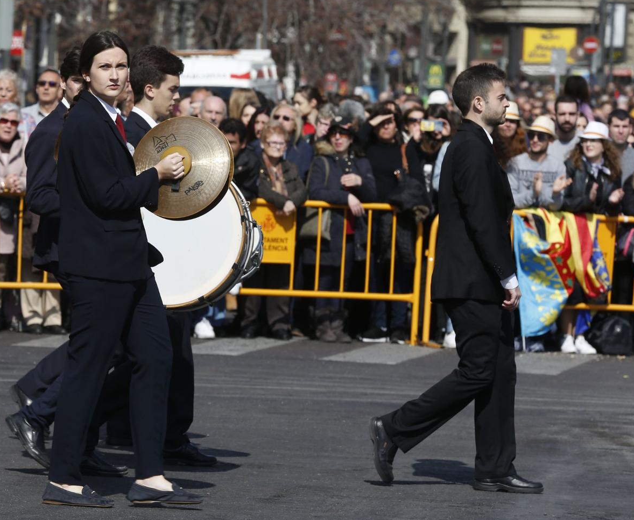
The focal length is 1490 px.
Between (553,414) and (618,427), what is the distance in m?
0.49

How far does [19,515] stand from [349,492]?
61.6 inches

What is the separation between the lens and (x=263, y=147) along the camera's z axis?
1212 cm

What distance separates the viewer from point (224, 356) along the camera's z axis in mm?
11225

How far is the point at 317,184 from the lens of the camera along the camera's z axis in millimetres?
12211

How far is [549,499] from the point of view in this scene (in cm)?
682

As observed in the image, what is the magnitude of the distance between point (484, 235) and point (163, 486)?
1.85 meters

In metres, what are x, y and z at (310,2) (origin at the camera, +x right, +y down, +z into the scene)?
(-0.19, -7.14, 41.22)

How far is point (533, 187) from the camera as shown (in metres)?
11.9

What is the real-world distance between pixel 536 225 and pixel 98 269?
21.1 ft

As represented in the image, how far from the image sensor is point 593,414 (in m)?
9.27

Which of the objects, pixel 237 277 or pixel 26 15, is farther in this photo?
pixel 26 15

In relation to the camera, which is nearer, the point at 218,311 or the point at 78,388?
the point at 78,388

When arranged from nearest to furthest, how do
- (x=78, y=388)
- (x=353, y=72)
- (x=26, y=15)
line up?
(x=78, y=388) < (x=26, y=15) < (x=353, y=72)

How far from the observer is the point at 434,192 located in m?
12.2

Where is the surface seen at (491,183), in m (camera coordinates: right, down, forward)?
(0.80, -0.35, 6.84)

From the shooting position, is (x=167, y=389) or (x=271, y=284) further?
(x=271, y=284)

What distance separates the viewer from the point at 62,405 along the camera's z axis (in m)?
6.23

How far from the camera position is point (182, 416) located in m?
7.24

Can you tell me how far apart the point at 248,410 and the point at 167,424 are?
178cm

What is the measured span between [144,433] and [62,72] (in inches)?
80.5

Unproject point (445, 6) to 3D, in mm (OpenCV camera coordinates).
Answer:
(4606, -9097, 53324)

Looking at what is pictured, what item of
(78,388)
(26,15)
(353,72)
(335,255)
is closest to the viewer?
(78,388)
